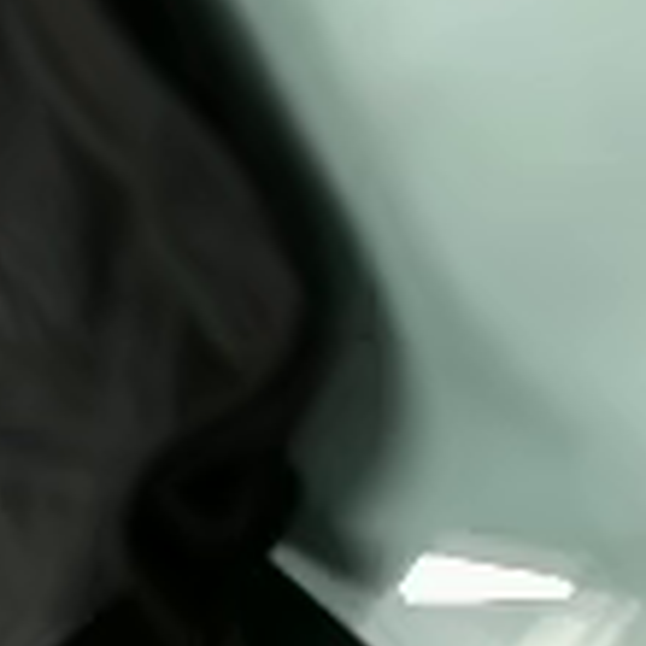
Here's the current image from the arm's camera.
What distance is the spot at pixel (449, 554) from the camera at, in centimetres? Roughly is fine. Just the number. 17
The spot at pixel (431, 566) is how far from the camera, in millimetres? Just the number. 169
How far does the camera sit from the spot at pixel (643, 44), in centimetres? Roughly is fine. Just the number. 11
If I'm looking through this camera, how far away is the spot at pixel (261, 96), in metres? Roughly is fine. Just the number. 0.14
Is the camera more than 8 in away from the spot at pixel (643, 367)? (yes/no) No.
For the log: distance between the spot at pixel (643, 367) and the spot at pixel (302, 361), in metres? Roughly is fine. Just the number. 0.04
